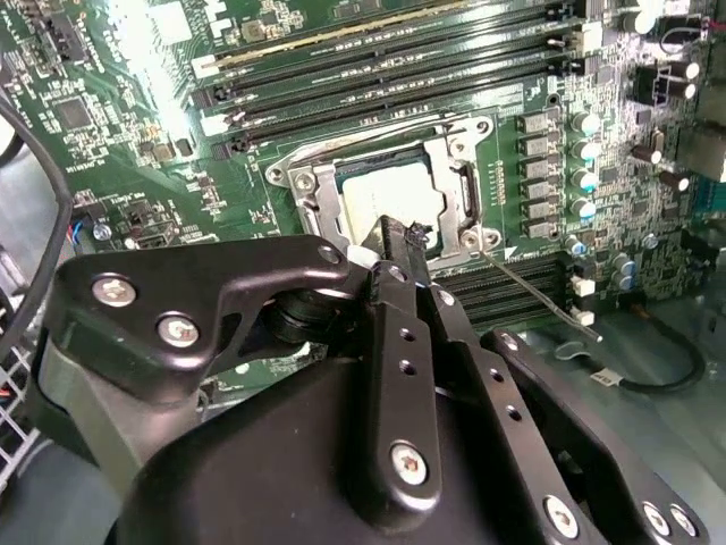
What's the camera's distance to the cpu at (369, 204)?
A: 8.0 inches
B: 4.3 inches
A
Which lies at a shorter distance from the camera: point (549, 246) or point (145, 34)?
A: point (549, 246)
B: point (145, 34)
B
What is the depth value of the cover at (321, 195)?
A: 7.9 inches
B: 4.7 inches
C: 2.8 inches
A
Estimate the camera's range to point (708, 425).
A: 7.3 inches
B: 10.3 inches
A
